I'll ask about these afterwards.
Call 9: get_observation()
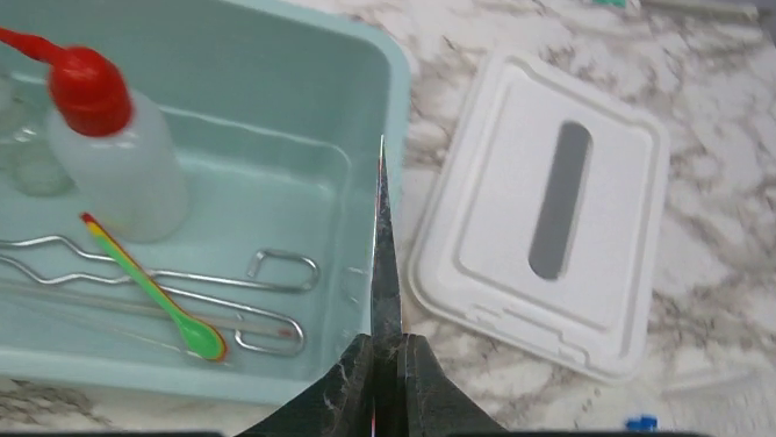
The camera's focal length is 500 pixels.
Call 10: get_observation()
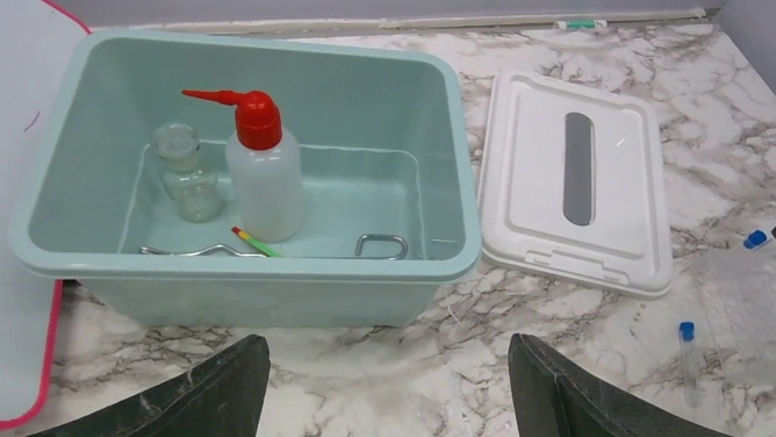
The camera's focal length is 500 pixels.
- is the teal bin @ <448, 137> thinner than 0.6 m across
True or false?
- True.
